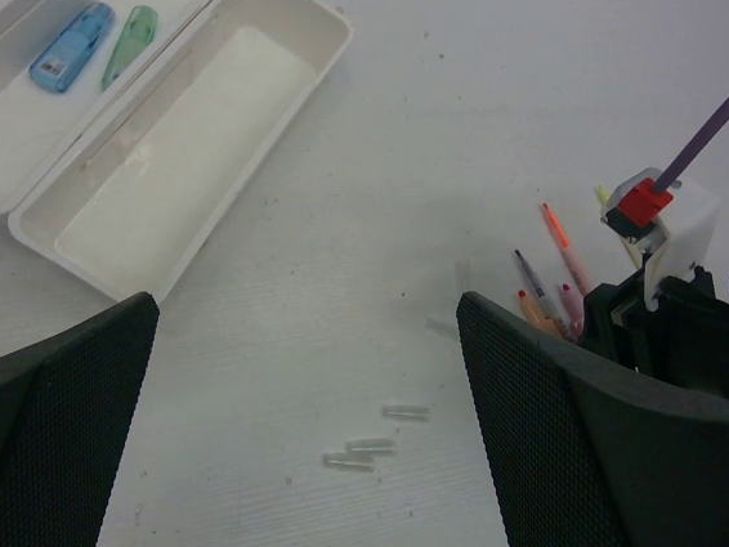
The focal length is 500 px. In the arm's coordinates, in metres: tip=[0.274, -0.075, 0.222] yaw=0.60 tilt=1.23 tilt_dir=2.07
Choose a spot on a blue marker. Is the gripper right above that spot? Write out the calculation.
Blue marker: pixel (65, 58)
Going straight down, the gripper lands at: (225, 387)
Offset right in the picture ≈ -0.134 m
Offset up in the picture ≈ 0.222 m
Picture right, in the arm's axes = (cos(yaw), sin(yaw)) = (cos(0.60), sin(0.60)) = (0.825, 0.565)
Picture up, in the arm's axes = (-sin(yaw), cos(yaw)) = (-0.565, 0.825)
Move = offset right · picture right + offset up · picture up = -0.134 · (0.825, 0.565) + 0.222 · (-0.565, 0.825) = (-0.236, 0.107) m
New position = tip + move = (0.274, -0.075) + (-0.236, 0.107) = (0.038, 0.032) m
Distance to move = √((-0.236)² + 0.107²) = 0.259 m
Lined up (within 0.02 m)? 0.259 ≥ 0.02, so no
